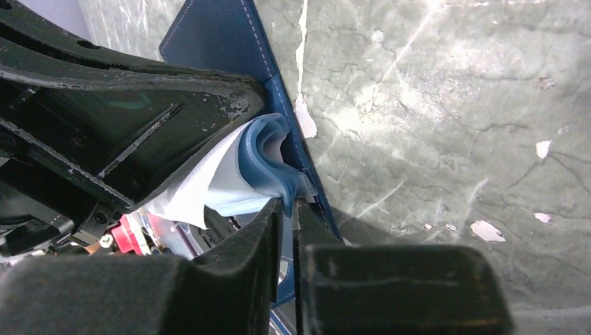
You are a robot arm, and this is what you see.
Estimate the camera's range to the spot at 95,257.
3.4 centimeters
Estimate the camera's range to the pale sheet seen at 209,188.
14.3 centimeters
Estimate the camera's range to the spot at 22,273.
3.2 centimeters
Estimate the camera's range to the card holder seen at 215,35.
16.1 centimeters
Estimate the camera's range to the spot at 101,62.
12.9 centimeters
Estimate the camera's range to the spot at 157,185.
14.7 centimeters
